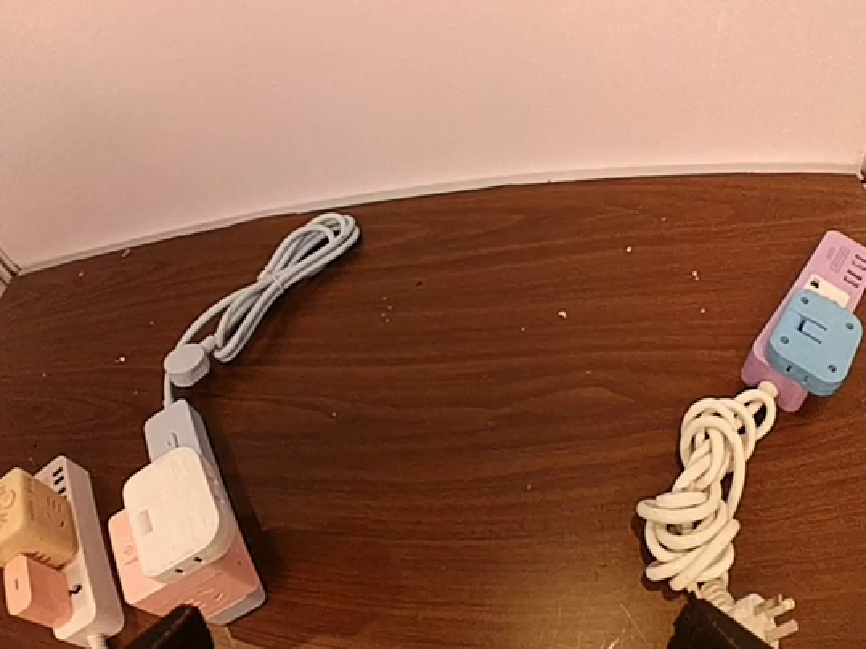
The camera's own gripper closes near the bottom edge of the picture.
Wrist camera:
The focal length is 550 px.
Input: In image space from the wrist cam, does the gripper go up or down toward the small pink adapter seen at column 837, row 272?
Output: Up
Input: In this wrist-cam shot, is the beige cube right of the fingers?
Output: No
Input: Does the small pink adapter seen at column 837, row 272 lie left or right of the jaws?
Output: Right
